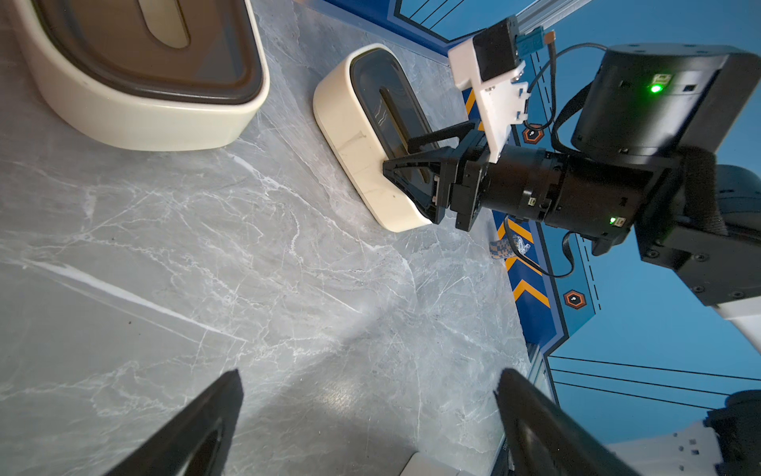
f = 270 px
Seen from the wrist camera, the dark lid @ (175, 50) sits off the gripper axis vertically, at 4.2 in up.
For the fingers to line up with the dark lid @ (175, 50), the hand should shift 4.7 in to the left.
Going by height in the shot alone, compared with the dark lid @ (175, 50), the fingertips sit lower.
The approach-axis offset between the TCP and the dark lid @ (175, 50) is 5.1 in.
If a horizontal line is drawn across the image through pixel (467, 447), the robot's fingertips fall above it.
